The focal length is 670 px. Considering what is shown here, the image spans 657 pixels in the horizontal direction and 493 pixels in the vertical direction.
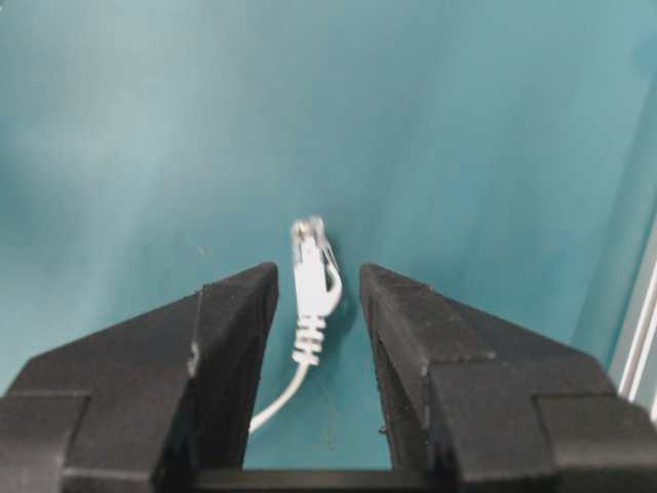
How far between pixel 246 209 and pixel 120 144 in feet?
0.13

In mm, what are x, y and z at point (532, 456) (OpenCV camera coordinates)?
(22, 21, 70)

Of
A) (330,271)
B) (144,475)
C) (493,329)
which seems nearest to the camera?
(144,475)

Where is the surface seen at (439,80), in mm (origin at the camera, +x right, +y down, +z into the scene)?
(34, -51, 194)

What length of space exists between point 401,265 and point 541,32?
0.266 feet

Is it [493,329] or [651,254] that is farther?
[651,254]

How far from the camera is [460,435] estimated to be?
0.07 metres

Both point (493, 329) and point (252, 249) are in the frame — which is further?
point (252, 249)

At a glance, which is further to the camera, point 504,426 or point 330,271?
point 330,271

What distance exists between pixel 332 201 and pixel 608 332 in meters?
0.08

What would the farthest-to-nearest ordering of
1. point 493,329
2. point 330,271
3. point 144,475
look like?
point 330,271, point 493,329, point 144,475

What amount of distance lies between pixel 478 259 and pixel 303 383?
0.195 ft

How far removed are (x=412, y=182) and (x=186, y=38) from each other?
7.8cm

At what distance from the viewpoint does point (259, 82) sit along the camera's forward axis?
194 millimetres

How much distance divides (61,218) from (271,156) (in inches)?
2.42

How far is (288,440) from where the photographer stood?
17.9cm

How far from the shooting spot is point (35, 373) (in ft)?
0.27

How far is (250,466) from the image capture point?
0.585ft

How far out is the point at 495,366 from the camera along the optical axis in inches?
3.34

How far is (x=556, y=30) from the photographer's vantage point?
0.20m

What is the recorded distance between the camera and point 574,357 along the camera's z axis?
8.7cm

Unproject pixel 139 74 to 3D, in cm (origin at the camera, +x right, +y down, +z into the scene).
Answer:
(-5.4, -5.3, 19.4)

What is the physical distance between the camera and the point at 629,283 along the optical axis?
7.28 inches
